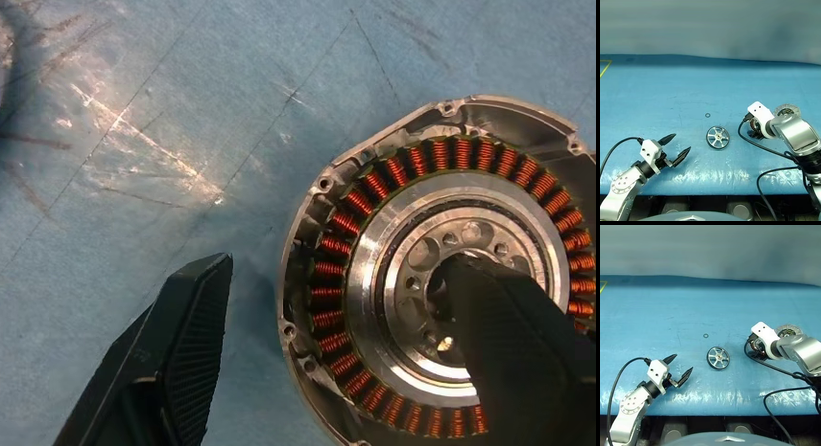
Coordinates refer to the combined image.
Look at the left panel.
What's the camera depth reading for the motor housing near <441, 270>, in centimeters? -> 9.8 centimeters.
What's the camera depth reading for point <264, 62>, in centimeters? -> 12.0 centimeters.
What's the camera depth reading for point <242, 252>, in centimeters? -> 12.2 centimeters.
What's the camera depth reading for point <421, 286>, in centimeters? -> 9.7 centimeters.
